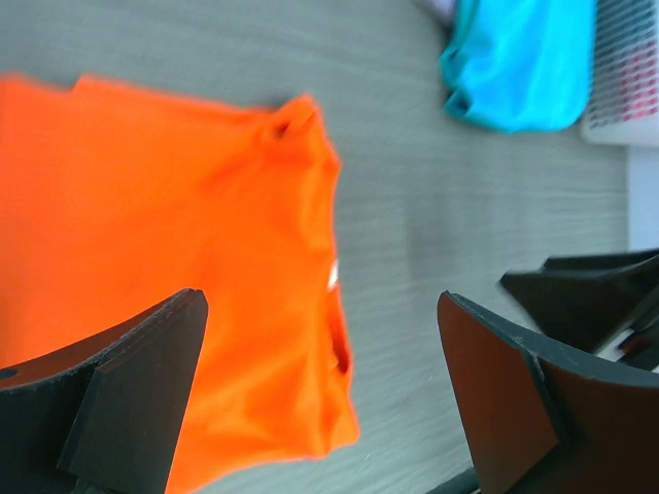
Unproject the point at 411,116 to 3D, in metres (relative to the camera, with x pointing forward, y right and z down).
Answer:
(0.364, 0.073, -0.120)

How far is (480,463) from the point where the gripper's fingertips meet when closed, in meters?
0.072

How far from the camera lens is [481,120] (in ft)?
1.255

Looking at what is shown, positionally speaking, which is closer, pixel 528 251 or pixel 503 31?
pixel 503 31

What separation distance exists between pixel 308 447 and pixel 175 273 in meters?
0.134

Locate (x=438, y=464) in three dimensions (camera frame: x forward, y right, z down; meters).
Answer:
(0.386, 0.104, 0.207)

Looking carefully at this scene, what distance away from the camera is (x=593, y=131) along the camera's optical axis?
0.519 meters

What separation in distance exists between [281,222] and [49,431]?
191 mm

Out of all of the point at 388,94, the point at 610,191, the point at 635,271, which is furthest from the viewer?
the point at 610,191

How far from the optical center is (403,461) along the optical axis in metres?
0.361

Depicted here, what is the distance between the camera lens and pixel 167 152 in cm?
23.2

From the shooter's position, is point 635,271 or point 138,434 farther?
point 635,271

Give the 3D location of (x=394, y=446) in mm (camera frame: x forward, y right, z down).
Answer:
(355, 57, 174)

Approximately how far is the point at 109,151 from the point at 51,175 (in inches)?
1.19

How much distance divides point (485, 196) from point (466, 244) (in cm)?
6.0

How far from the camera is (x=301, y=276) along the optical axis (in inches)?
10.09

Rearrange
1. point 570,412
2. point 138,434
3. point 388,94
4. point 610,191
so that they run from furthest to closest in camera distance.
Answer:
point 610,191 > point 388,94 > point 138,434 > point 570,412

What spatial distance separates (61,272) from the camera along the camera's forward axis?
0.204m

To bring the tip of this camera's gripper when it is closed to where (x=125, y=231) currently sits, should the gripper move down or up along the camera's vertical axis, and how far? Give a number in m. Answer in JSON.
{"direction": "up", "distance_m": 0.028}

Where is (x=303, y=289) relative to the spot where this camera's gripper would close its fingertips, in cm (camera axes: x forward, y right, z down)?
(10.7, -1.4, 0.7)

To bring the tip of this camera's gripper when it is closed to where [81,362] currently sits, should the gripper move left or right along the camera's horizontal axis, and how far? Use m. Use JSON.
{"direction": "left", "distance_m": 0.045}

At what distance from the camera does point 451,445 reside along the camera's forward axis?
397 mm

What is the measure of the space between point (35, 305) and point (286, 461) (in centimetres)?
19.7

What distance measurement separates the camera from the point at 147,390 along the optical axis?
0.100m

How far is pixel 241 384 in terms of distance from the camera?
23.9cm

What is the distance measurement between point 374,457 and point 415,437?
1.94 inches

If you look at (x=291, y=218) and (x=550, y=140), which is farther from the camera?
(x=550, y=140)
